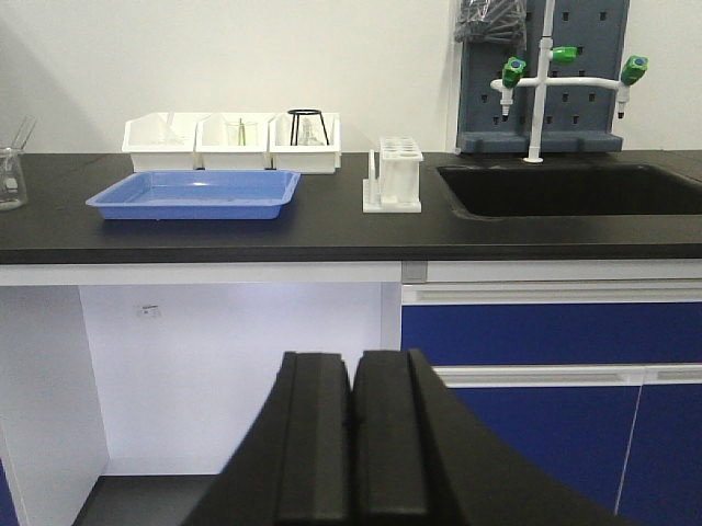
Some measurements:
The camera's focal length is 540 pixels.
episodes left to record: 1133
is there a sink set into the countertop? Yes, there's a dark sink on the right side.
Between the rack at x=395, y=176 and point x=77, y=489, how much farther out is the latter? 0.27 metres
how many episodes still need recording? 1133 episodes
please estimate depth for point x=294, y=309 1.22 metres
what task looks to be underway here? The gripper is facing a lab bench holding nothing visible, so no specific task is clear yet.
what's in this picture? A lab-style bench with a black worktop holding a blue tray, white bins and a white rack, next to a dark sink with green-knobbed taps, seen past dark gripper fingers.
